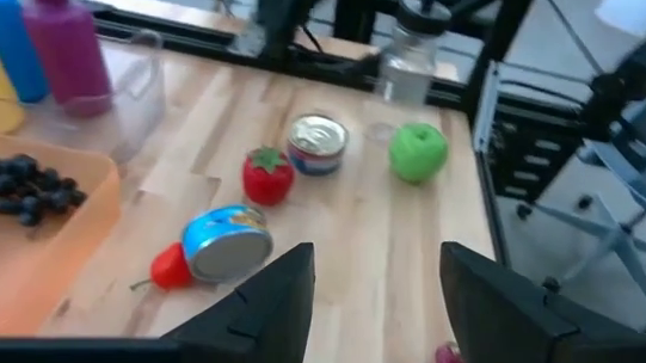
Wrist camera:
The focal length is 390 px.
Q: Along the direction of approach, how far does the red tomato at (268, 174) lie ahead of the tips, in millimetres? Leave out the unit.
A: 325
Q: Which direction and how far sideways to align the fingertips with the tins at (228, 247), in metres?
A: 0.119 to the left
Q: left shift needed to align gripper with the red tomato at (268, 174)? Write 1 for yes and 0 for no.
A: 1
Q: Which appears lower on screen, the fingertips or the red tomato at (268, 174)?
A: the fingertips
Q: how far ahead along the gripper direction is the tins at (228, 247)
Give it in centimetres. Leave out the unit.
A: 22.2
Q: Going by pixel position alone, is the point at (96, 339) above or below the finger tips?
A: below
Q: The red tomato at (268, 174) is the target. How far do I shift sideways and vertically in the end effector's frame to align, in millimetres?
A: 99 to the left / 81 down
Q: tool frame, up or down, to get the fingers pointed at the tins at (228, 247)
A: down
